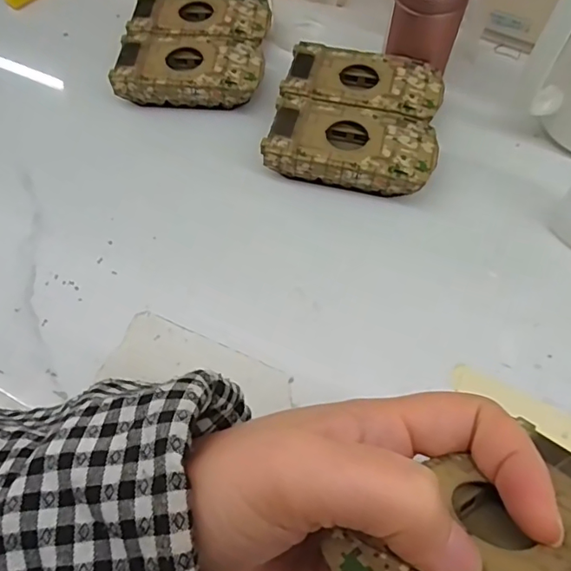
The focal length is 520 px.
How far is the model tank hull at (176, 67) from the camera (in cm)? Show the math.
Endpoints: (110, 70), (262, 75)
Physical size ≈ 10.2 cm
Size in pixels = √((262 - 110)² + (75 - 70)²) = 152 px
Depth = focal length · physical size / size in pixels = 520 · 10.2 / 152 = 34.9 cm
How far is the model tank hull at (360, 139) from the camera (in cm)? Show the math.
Endpoints: (269, 131), (436, 164)
Physical size ≈ 10.2 cm
Size in pixels = √((436 - 269)² + (164 - 131)²) = 170 px
Depth = focal length · physical size / size in pixels = 520 · 10.2 / 170 = 31.2 cm
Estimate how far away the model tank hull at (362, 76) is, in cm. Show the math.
Endpoints: (290, 65), (443, 95)
Physical size ≈ 10.1 cm
Size in pixels = √((443 - 290)² + (95 - 65)²) = 156 px
Depth = focal length · physical size / size in pixels = 520 · 10.1 / 156 = 33.7 cm
